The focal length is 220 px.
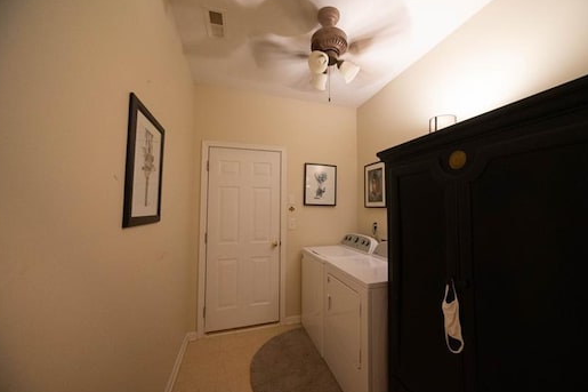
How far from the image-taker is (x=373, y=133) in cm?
252

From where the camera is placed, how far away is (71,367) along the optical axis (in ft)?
2.52

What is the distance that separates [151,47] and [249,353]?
2468 millimetres

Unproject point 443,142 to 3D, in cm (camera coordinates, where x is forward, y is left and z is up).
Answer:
(93, -69, 24)

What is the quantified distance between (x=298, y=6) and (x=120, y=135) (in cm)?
134

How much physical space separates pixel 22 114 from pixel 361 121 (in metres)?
2.78

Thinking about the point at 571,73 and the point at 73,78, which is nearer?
the point at 73,78

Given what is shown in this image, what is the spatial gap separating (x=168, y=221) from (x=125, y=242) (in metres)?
0.72

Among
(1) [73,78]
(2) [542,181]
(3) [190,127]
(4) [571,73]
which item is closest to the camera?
(2) [542,181]

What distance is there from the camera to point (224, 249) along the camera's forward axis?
2.58 m

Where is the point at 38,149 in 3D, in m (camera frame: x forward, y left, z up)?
(0.66, 0.64, 0.12)

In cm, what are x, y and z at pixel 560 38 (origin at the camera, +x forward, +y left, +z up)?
(96, -137, 80)

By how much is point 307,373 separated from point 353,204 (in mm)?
1828

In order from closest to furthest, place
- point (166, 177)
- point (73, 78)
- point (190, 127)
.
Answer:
point (73, 78) → point (166, 177) → point (190, 127)

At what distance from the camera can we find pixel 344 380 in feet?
5.11

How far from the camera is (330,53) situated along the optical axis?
162cm

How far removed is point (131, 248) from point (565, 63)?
2.32 meters

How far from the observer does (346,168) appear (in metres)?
2.86

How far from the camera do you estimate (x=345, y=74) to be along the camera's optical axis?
166cm

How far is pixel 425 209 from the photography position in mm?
1017

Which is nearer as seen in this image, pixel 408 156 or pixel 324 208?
pixel 408 156

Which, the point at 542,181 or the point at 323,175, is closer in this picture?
the point at 542,181

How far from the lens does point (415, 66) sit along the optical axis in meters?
1.92
